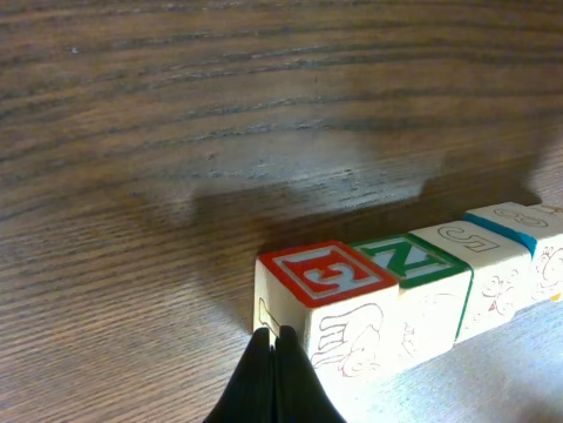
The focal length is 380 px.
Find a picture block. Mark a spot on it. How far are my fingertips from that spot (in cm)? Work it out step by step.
Where the fingertips would meet: pixel (274, 347), depth ≈ 9.5 cm
Picture block: pixel (496, 257), depth ≈ 12.0 cm
Forward = object depth − fingertip depth = 12.0 − 9.5 = 2.5 cm
Right of the fingertips ≈ 7.0 cm
Down from the fingertips ≈ -1.9 cm
Total distance = √(forward² + right² + down²) = √(2.5² + 7.0² + (-1.9)²) = 7.7 cm
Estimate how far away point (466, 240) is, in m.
0.131
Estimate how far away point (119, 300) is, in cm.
9.8
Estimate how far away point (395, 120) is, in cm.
12.0
